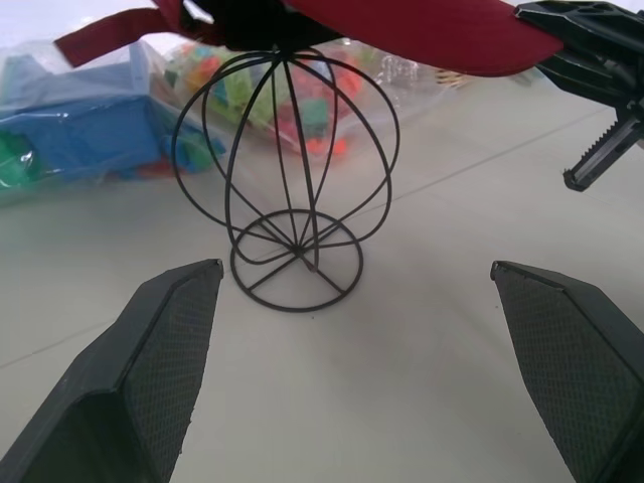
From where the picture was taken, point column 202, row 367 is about 88 mm away.
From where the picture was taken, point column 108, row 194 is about 424 mm away.
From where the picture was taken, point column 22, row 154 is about 359 mm away.
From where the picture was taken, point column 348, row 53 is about 521 mm away.
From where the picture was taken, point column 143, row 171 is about 439 mm away.
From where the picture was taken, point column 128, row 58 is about 420 mm away.
